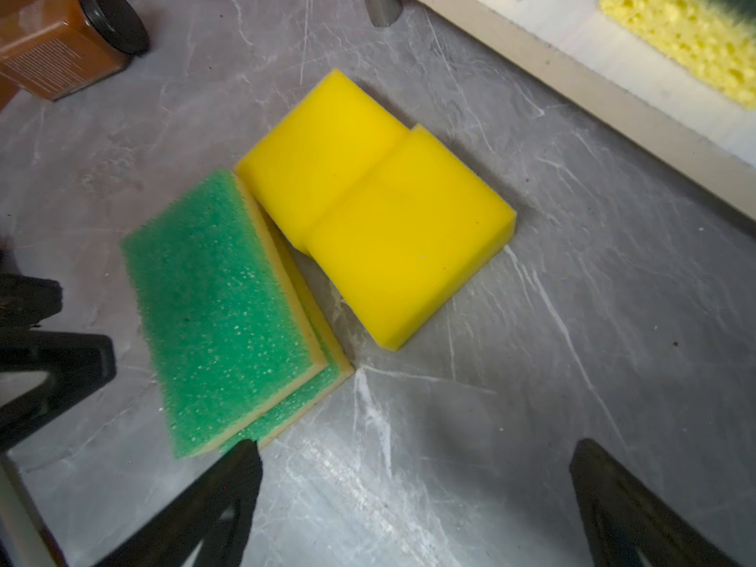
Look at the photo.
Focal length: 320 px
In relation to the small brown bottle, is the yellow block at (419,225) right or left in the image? Right
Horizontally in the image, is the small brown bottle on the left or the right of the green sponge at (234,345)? Left
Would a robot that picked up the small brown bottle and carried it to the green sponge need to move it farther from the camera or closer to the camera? Closer
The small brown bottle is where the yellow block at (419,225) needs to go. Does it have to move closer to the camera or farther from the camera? Farther
